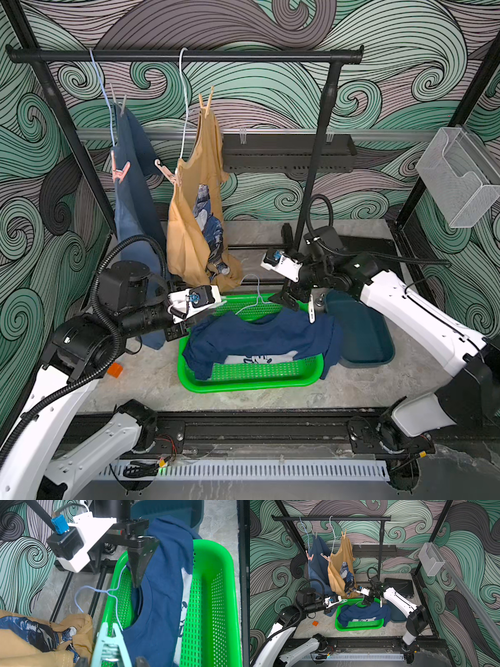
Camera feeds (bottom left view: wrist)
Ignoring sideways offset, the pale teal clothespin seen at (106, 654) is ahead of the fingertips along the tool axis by 1.2 centimeters.
